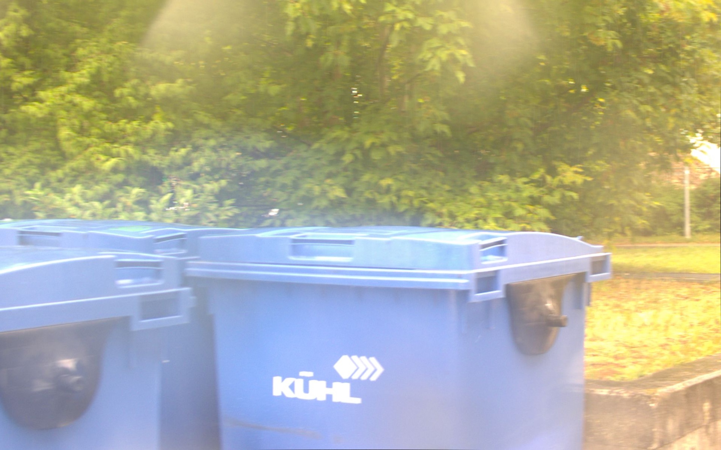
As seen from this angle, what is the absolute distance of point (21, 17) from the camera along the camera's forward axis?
8410 millimetres

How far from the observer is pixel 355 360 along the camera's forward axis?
14.1 feet

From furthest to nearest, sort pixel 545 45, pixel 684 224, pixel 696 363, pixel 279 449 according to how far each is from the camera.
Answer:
pixel 684 224 > pixel 545 45 > pixel 696 363 > pixel 279 449

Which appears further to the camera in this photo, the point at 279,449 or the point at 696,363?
the point at 696,363

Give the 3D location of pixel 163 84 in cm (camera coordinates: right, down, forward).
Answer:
(-127, -88, 837)

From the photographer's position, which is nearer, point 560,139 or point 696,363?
point 696,363

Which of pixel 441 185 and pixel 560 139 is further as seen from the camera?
pixel 560 139

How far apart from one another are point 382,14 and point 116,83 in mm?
1833

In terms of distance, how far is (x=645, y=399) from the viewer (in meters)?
4.85

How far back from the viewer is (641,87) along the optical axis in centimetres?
958

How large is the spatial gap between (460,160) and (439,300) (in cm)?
603

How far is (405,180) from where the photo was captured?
8924mm

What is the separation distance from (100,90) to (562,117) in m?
3.83

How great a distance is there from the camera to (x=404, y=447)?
4.20 m

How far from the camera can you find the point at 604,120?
393 inches

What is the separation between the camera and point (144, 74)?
8352mm

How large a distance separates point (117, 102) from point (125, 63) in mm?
341

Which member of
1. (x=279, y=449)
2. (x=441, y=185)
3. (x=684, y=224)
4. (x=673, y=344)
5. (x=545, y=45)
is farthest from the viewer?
(x=684, y=224)

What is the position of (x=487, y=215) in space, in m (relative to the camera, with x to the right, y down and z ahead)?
(0.86, -0.03, 8.51)

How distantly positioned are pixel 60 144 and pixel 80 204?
1.40 metres

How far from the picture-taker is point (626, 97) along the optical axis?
9.54 m

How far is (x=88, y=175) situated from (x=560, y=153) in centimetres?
389

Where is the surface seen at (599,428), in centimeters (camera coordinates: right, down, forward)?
(88, 75, 467)
